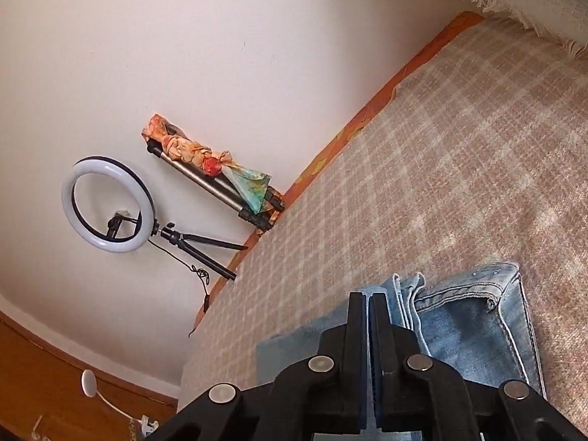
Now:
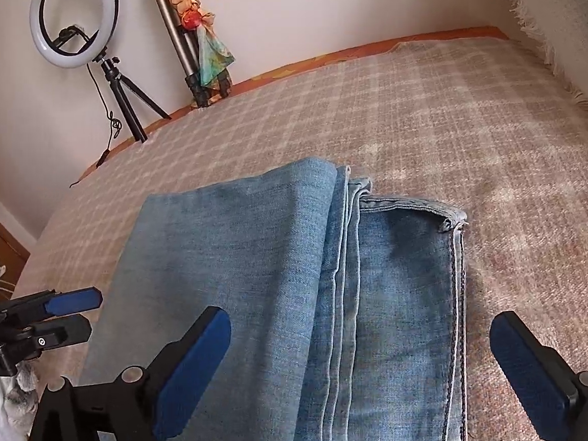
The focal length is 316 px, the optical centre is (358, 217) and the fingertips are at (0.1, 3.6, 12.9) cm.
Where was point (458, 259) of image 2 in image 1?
[513, 326]
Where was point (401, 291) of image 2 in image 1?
[478, 368]
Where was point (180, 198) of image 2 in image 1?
[282, 342]
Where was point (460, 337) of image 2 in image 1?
[540, 390]
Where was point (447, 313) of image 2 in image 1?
[519, 378]
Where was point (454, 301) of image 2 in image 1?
[520, 366]
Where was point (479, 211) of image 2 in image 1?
[529, 249]
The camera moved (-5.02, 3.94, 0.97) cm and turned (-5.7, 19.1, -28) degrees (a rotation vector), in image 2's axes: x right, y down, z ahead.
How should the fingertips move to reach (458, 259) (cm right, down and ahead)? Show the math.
Match in image 1: (513, 326)
Lens distortion: significant, but it mostly cancels in the depth
Without the rotation = (513, 326) rotated by (5.7, -19.1, 28) degrees = (345, 316)
Disparity in x = 345 - 458 = -113 px
Pixels from centre = 345 - 358 = -13 px
Depth = (focal length · move right - pixels from centre · move ahead) / disparity = (316 · (-5.02) - (-13) · 0.97) / (-113) = (-1586.32 - (-12.61)) / (-113) = -1573.71 / (-113) = 13.9 cm
Right of the camera ≈ 4.6 cm
Down from the camera ≈ 2.0 cm
Offset = (right, down, depth) - fingertips = (4.6, 2.0, 13.9) - (0.1, 3.6, 12.9) = (4.5, -1.6, 1.0) cm
Between the fingers? maybe
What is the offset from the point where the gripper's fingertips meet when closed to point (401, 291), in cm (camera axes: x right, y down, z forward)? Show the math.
Match in image 1: (478, 368)
Lens distortion: significant, but it mostly cancels in the depth
Without the rotation = (478, 368) rotated by (5.7, -19.1, 28) degrees = (299, 339)
Disparity in x = 299 - 401 = -102 px
Pixels from centre = 299 - 358 = -59 px
Depth = (focal length · move right - pixels from centre · move ahead) / disparity = (316 · (-5.02) - (-59) · 0.97) / (-102) = (-1586.32 - (-57.23)) / (-102) = -1529.09 / (-102) = 15.0 cm
Right of the camera = (x - centre x) · depth / focal length = (401 - 358) · 15.0 / 316 = 2.0 cm
Down from the camera = (y - centre y) · depth / focal length = (291 - 217) · 15.0 / 316 = 3.5 cm
Offset = (right, down, depth) - fingertips = (2.0, 3.5, 15.0) - (0.1, 3.6, 12.9) = (1.9, -0.1, 2.1) cm
Between the fingers? no
